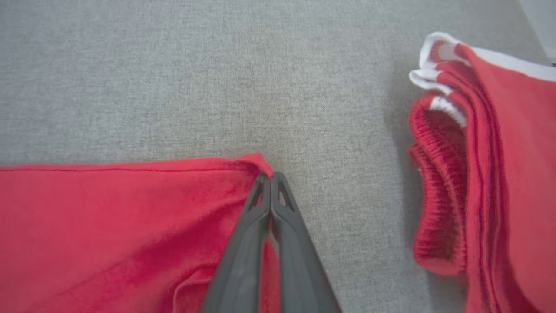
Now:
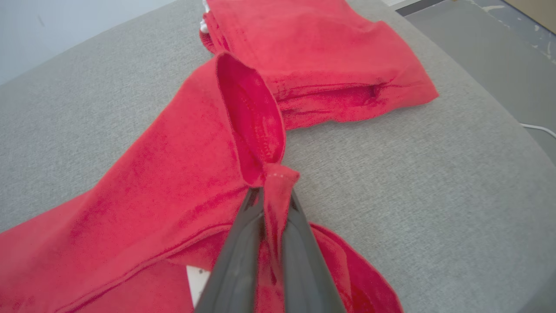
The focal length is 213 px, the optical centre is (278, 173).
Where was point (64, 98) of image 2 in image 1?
[110, 74]
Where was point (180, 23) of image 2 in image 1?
[337, 15]
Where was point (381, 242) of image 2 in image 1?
out of view
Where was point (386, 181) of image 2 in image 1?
out of view
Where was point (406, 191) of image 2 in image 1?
out of view
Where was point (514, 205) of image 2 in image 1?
out of view
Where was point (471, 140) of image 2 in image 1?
out of view
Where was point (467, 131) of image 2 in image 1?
out of view
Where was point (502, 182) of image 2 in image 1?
out of view
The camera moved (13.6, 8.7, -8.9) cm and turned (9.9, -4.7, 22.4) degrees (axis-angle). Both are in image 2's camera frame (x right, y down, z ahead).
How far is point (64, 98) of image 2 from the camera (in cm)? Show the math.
In image 1: (110, 74)
Lens distortion: too large to triangulate
Estimated depth ≈ 22.4 cm
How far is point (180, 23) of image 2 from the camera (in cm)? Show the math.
In image 1: (337, 15)
Lens distortion: small
Without the rotation = (337, 15) rotated by (-9.9, 4.7, -22.4) degrees = (296, 52)
Disparity in x = 296 - 180 = 116 px
Pixels from centre = 296 - 278 = 18 px
Depth = (focal length * move right - pixels from centre * move ahead) / disparity = (213 * 13.6 - 18 * (-8.9)) / 116 = (2896.8 - (-160.2)) / 116 = 3057 / 116 = 26.4 cm
